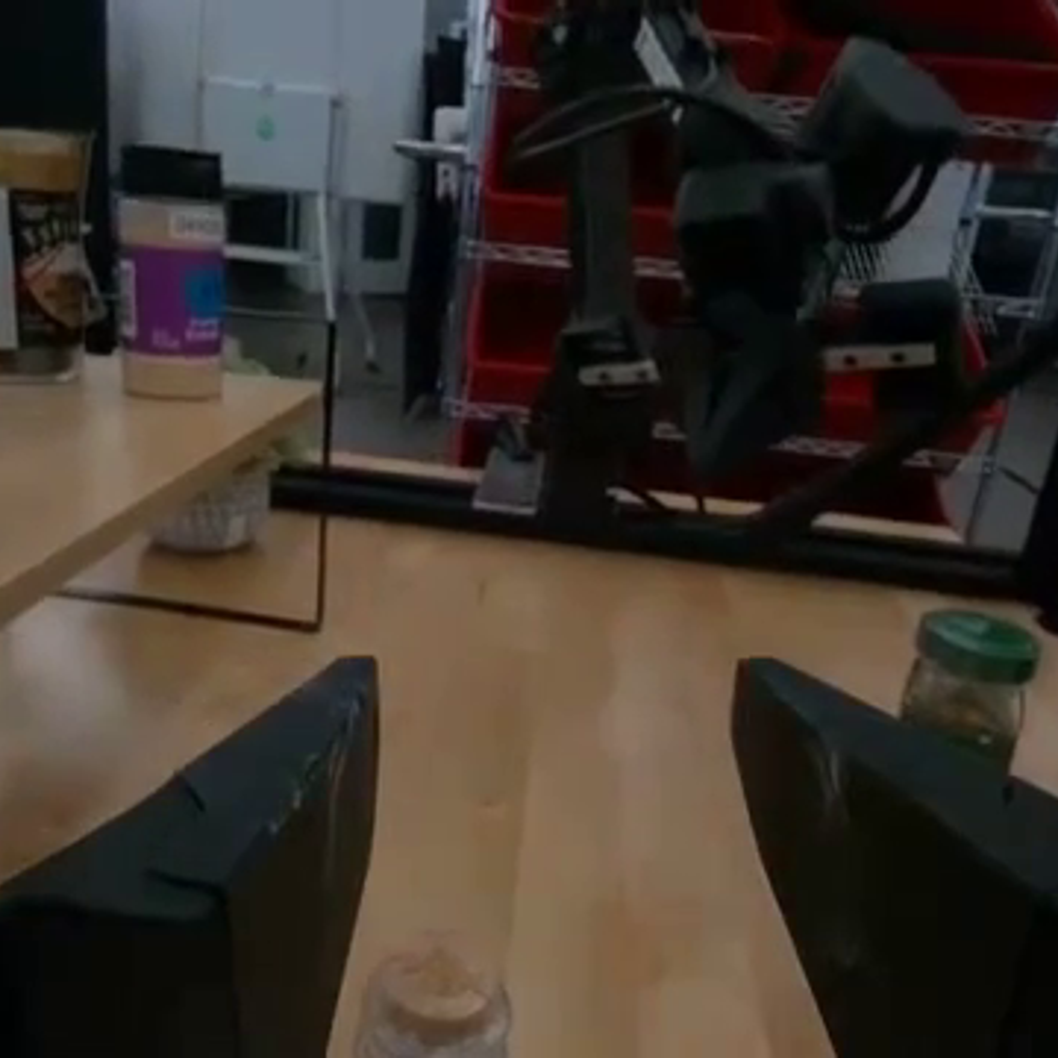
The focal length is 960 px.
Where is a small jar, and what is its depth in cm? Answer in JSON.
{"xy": [430, 1009], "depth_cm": 23.0}
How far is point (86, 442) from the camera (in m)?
0.361
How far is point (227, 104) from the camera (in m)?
4.794
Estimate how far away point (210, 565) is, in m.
0.622
